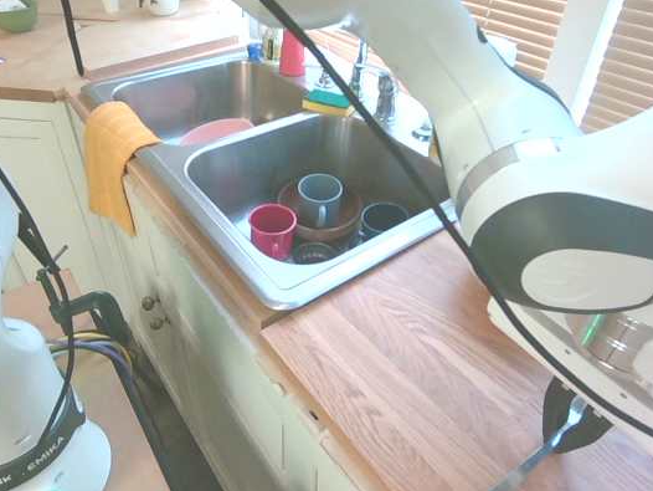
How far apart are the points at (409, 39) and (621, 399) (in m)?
0.301
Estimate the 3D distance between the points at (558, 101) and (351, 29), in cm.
16.3
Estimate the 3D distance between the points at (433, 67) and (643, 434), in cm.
29.9
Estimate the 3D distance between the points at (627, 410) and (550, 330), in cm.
7.1
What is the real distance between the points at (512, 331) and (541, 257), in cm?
20.6
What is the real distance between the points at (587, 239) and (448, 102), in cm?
13.9
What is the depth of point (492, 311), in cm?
44.8
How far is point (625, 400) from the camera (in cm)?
35.5
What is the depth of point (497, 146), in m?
0.302
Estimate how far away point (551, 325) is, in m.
0.396
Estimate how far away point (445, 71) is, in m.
0.330
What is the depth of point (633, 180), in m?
0.250
